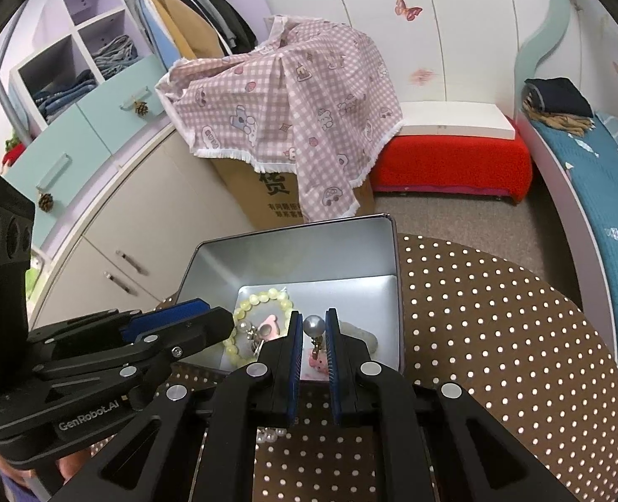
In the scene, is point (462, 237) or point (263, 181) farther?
point (462, 237)

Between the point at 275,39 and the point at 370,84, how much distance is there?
0.495m

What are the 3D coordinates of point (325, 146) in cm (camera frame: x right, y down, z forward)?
(4.0, -25.9, 60.4)

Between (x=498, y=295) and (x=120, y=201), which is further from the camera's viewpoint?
(x=120, y=201)

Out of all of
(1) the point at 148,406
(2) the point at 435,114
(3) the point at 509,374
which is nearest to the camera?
(1) the point at 148,406

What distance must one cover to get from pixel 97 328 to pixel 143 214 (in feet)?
2.222

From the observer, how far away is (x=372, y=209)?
3.751 feet

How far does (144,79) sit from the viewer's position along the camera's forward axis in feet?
2.028

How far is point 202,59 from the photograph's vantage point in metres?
0.641

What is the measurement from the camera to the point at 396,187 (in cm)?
114.0

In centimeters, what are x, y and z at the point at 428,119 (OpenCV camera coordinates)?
(50.5, -56.5, 91.1)

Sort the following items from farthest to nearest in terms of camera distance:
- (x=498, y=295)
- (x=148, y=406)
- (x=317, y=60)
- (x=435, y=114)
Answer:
(x=435, y=114)
(x=317, y=60)
(x=498, y=295)
(x=148, y=406)

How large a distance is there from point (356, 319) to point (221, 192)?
88.7 centimetres

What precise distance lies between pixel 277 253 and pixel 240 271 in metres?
0.046

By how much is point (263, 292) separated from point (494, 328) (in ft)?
0.603

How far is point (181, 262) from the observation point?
79.8cm

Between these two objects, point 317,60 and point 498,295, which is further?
point 317,60

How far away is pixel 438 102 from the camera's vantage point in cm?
99.7

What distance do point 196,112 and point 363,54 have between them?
0.652m

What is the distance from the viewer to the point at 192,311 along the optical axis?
14.5cm

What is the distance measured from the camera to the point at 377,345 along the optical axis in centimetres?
16.1

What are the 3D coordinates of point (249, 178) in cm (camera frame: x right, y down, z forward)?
(-20.8, -25.4, 87.0)

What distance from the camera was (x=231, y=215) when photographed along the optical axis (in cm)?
100.0
